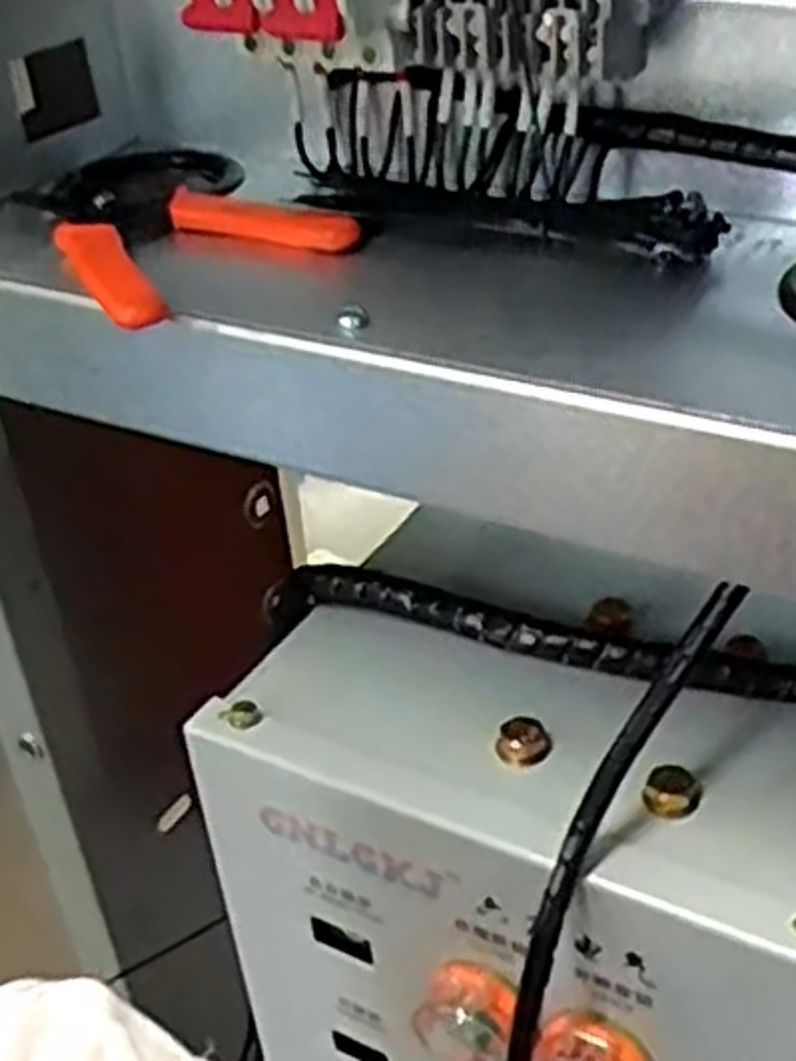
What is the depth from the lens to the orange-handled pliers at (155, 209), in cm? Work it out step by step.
Opposite edges: (13, 196), (364, 237)
Real size parallel to the image plane ≈ 14.0 cm
Size in the image = √((364 - 13)² + (237 - 196)²) = 353 px
Focal length ≈ 1220 px
Depth = focal length × real size / size in the image = 1220 × 14.0 / 353 = 48.4 cm
